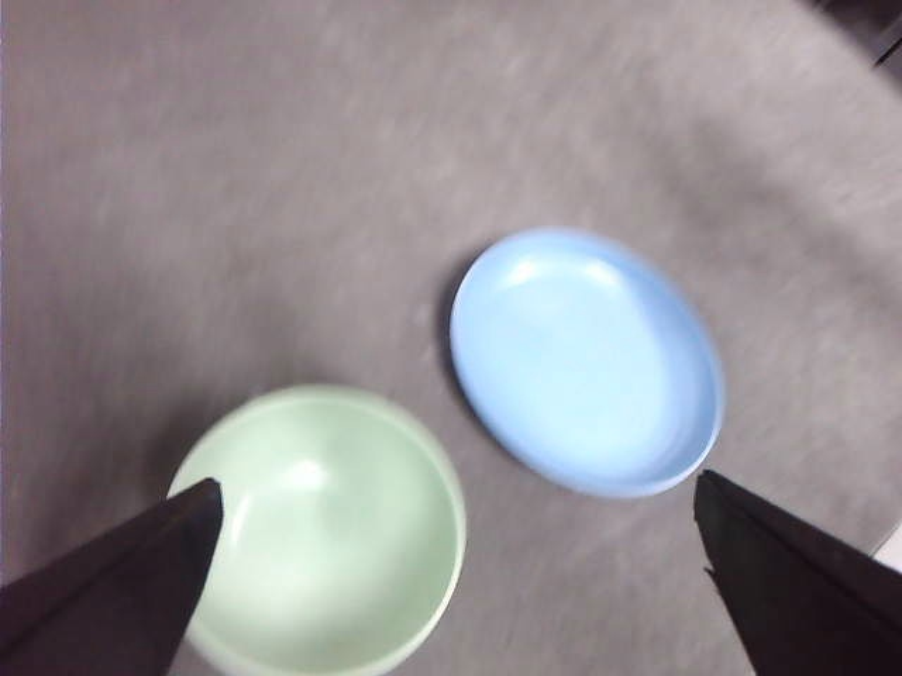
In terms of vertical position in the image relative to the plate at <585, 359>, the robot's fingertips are further down.
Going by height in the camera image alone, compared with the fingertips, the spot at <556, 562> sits lower.
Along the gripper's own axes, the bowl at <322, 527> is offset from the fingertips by 3.0 in to the left, 5.7 in down and 7.2 in forward.
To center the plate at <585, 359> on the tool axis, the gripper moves 3.4 in to the right and 4.0 in down.
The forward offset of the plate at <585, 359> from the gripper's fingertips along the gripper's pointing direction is 12.3 in.
